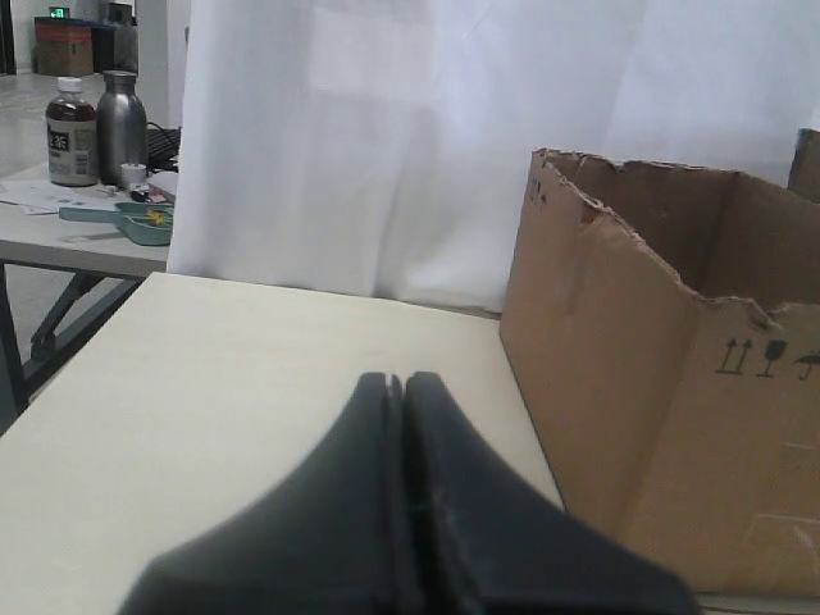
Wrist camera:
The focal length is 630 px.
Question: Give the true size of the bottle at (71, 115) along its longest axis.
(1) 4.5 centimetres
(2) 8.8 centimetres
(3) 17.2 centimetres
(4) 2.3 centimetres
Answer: (3)

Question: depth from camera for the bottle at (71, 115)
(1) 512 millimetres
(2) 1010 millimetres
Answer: (2)

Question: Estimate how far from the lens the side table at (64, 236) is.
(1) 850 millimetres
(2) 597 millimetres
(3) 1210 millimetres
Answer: (1)

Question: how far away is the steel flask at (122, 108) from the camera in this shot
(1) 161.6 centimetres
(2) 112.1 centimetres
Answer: (2)

